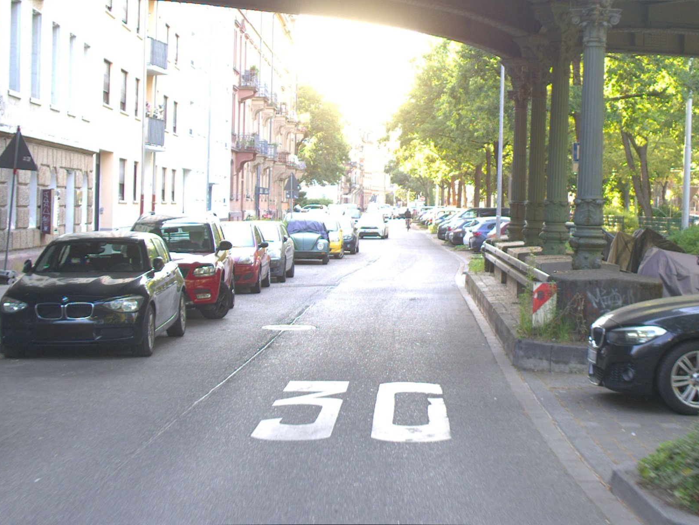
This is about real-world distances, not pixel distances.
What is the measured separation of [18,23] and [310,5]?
6.57m

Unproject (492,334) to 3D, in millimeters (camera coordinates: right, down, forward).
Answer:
(1978, 995, 20771)

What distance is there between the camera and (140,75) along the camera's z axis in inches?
1875

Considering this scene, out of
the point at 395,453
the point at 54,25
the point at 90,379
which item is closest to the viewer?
the point at 395,453

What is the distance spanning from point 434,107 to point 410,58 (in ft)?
37.0

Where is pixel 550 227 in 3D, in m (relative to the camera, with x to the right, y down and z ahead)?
(3.54, -0.61, 26.39)

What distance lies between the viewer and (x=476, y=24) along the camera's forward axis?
2974cm

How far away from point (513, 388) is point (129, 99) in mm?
32161

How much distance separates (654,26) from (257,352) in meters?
12.9

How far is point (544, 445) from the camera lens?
11.1 m

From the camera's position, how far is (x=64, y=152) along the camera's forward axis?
35172 mm

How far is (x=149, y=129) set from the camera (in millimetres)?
49580

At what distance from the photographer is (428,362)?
17.1m

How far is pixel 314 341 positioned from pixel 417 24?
424 inches

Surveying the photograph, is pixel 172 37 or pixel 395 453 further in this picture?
pixel 172 37

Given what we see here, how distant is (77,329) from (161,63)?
35231 millimetres

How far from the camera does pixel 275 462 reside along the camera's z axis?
1023 centimetres

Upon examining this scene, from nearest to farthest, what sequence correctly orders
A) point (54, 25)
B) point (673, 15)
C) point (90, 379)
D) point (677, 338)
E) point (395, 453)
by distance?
point (395, 453) → point (677, 338) → point (90, 379) → point (673, 15) → point (54, 25)

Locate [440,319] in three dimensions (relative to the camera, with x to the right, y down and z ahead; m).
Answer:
(1.42, 0.89, 23.34)

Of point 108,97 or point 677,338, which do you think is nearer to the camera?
point 677,338

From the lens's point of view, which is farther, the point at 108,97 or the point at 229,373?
the point at 108,97

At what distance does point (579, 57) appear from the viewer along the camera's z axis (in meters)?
22.1

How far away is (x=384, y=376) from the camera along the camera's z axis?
1587cm
